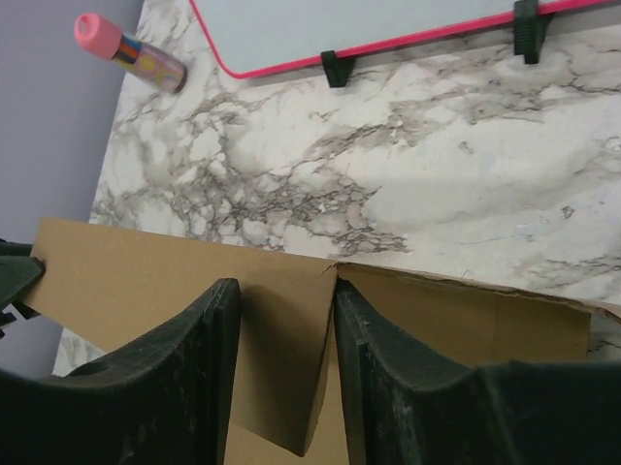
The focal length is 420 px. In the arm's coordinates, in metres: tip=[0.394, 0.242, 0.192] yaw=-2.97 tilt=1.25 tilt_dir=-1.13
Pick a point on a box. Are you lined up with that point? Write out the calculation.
Box: at (125, 275)
Where the gripper would land if lowered straight down: (286, 288)
Error right in the image: about -0.092 m
Error up in the image: about 0.014 m
Image right, in the arm's axes = (cos(yaw), sin(yaw)) = (cos(-2.97), sin(-2.97)) = (-0.985, -0.171)
Image up, in the arm's axes = (-sin(yaw), cos(yaw)) = (0.171, -0.985)
Move = error right * image right + error up * image up = -0.092 * (-0.985, -0.171) + 0.014 * (0.171, -0.985) = (0.093, 0.002) m
Target = tip + move = (0.394, 0.242) + (0.093, 0.002) = (0.487, 0.244) m
Length of the move = sqrt(0.093^2 + 0.002^2) = 0.093 m
Lined up (within 0.02 m)? 0.093 >= 0.02, so no
